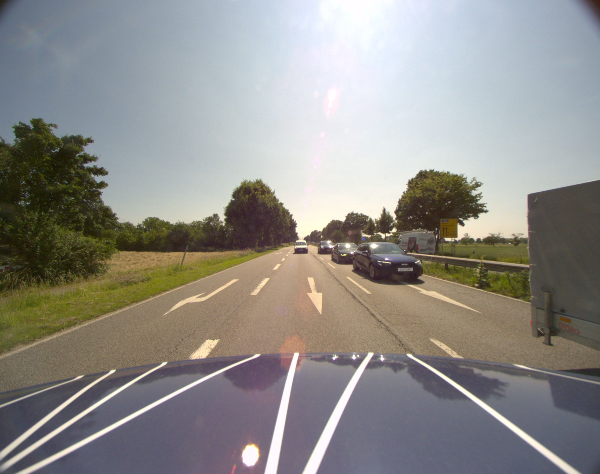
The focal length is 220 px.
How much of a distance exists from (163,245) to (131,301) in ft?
209

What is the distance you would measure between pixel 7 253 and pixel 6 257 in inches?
22.4

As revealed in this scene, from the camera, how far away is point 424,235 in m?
21.4

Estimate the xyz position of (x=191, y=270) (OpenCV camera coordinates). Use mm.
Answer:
(-6538, 2030, 13084)

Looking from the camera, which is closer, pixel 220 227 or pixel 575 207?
pixel 575 207

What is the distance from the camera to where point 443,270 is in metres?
9.29

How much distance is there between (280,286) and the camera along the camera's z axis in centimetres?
819

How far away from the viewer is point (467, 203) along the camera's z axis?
94.1 ft

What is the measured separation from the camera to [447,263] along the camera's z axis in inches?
367

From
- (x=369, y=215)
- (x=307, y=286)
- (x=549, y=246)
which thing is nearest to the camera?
(x=549, y=246)

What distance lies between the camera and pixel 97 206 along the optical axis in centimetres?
1659

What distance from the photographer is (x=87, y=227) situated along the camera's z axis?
51.1 ft

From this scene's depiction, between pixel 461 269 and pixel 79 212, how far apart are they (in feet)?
76.6

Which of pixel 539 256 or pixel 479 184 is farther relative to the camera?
pixel 479 184

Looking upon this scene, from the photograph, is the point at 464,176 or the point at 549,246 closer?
the point at 549,246

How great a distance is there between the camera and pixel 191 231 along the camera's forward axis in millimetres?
60294

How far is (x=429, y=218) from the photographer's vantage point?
31.4 m

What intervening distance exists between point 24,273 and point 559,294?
18505mm

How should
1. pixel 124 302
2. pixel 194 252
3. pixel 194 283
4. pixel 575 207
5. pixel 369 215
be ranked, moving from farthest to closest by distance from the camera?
pixel 369 215
pixel 194 252
pixel 194 283
pixel 124 302
pixel 575 207

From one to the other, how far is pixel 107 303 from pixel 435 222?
34.2 meters

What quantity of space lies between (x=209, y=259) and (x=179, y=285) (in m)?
10.3

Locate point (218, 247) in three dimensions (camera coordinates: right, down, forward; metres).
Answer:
(-23.37, 2.93, 62.70)

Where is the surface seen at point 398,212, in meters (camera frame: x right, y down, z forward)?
(15.95, -3.87, 35.82)
